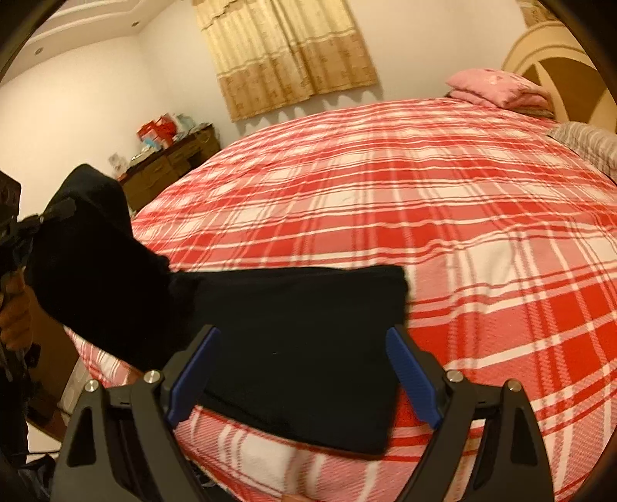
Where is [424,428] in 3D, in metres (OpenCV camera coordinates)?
(0.075, 0.100, 0.102)

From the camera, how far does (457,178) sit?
292mm

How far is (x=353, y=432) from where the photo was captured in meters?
0.115

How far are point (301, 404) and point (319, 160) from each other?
1.634 ft

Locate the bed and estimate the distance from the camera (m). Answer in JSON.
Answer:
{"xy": [423, 200], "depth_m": 0.273}

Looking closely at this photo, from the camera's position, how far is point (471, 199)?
0.797 feet

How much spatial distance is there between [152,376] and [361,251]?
215 millimetres

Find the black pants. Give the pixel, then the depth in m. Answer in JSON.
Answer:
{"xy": [292, 347], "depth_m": 0.175}

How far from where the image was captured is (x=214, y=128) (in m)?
2.355

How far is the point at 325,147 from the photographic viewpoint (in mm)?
582

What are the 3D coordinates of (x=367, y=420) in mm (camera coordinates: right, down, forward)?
(41, 95, 117)

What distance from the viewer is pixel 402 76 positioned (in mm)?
1495

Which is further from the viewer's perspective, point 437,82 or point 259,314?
point 437,82

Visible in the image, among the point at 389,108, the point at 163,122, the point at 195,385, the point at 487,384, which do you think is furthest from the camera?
the point at 163,122

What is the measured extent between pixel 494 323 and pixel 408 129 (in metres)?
0.616

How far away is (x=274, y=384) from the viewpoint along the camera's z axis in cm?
15.8

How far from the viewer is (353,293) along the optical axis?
19.3 centimetres

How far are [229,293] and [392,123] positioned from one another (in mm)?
717
